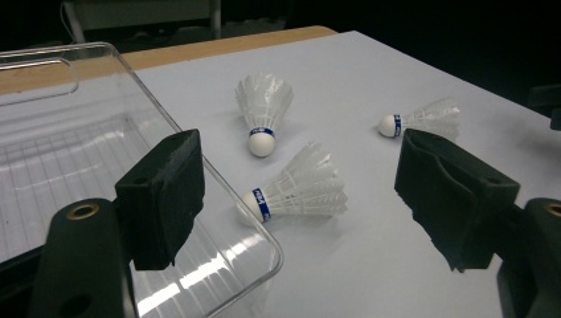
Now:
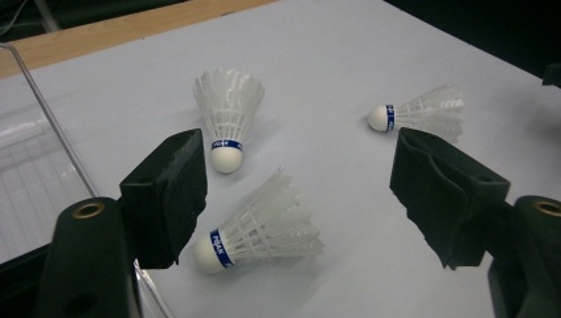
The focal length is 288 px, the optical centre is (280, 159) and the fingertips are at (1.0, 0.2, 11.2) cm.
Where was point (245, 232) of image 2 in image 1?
[282, 188]
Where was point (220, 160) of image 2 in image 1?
[257, 144]
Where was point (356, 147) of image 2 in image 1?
[368, 148]
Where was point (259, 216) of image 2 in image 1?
[295, 174]
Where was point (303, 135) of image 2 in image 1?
[324, 136]
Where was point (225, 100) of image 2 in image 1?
[264, 97]
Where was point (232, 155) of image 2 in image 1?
[267, 140]
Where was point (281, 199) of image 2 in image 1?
[313, 160]
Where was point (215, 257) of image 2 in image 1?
[256, 208]
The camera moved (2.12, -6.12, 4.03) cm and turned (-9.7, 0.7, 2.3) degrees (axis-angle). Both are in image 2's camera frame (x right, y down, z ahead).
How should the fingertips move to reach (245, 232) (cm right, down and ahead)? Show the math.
Same point in image 1: (282, 188)
Lens distortion: small
With the camera's turn undone = (282, 188) rotated by (9.7, -0.7, -2.3) degrees = (279, 139)
Shift in y = 139 - 232 = -93 px
Pixels from centre = 139 - 159 = -20 px
Depth = (focal length × move down - pixels from centre × move ahead) / shift = (288 × (-6.12) - (-20) × 4.03) / (-93) = (-1762.56 - (-80.6)) / (-93) = -1681.96 / (-93) = 18.1 cm
Right of the camera = (x - centre x) × depth / focal length = (245 - 280) × 18.1 / 288 = -2.2 cm
Down from the camera = (y - centre y) × depth / focal length = (232 - 159) × 18.1 / 288 = 4.6 cm
From the fingertips = (right, down, depth) - fingertips = (-2.2, 4.6, 18.1) - (1.0, 0.2, 11.2) = (-3.2, 4.4, 6.9) cm
Between the fingers? no
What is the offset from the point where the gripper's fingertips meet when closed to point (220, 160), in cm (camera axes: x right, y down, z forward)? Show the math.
Same point in image 1: (257, 144)
Lens distortion: small
With the camera's turn undone = (257, 144) rotated by (9.7, -0.7, -2.3) degrees = (251, 95)
Shift in y = 95 - 160 = -65 px
Pixels from centre = 95 - 159 = -64 px
Depth = (focal length × move down - pixels from centre × move ahead) / shift = (288 × (-6.12) - (-64) × 4.03) / (-65) = (-1762.56 - (-257.92)) / (-65) = -1504.64 / (-65) = 23.1 cm
Right of the camera = (x - centre x) × depth / focal length = (220 - 280) × 23.1 / 288 = -4.8 cm
Down from the camera = (y - centre y) × depth / focal length = (160 - 159) × 23.1 / 288 = 0.1 cm
From the fingertips = (right, down, depth) - fingertips = (-4.8, 0.1, 23.1) - (1.0, 0.2, 11.2) = (-5.8, -0.1, 11.9) cm
Between the fingers? no
